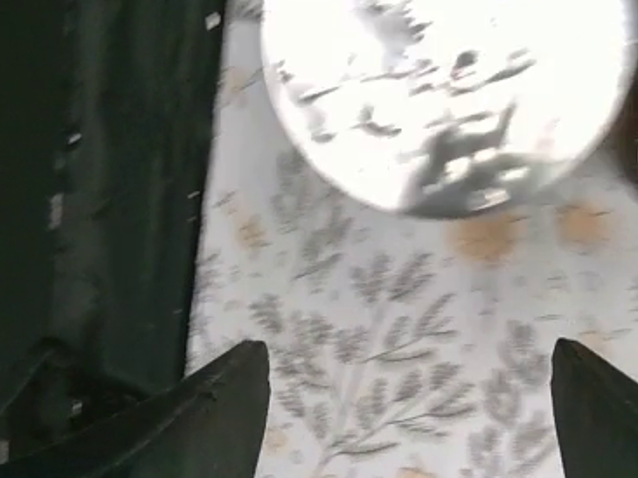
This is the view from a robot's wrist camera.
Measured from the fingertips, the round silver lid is 8 centimetres away.
